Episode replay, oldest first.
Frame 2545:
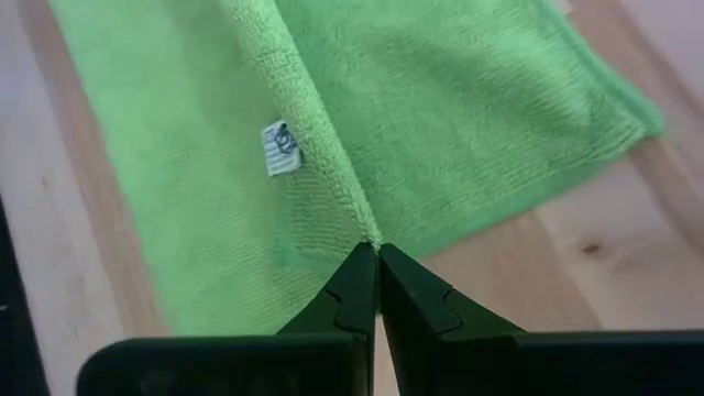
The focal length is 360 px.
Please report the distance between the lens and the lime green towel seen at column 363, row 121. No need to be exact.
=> 6 inches
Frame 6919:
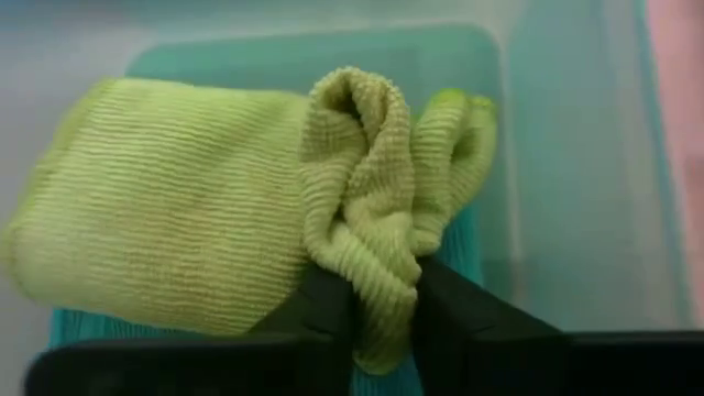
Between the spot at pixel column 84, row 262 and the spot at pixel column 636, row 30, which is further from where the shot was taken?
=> the spot at pixel column 636, row 30
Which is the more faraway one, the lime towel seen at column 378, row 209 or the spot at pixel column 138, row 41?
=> the spot at pixel column 138, row 41
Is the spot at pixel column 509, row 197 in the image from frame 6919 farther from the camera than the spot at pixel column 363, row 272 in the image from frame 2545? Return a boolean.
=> true
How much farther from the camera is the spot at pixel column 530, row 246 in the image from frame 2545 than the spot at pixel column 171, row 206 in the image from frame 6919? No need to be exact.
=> 1 inch
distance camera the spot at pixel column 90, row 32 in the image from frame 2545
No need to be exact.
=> 8 inches
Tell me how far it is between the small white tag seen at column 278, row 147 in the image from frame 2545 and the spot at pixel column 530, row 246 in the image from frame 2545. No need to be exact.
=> 4 inches
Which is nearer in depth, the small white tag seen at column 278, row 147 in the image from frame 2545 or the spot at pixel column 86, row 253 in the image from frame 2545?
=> the small white tag seen at column 278, row 147 in the image from frame 2545
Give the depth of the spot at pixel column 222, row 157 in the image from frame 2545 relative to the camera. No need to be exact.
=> 7 inches
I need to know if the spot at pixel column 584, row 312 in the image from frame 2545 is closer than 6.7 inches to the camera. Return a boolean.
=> true
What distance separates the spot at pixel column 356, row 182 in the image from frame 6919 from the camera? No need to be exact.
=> 4 inches
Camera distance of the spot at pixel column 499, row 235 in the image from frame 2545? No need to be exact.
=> 5 inches
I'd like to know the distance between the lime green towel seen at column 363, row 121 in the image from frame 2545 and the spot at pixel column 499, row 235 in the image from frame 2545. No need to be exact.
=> 3 inches
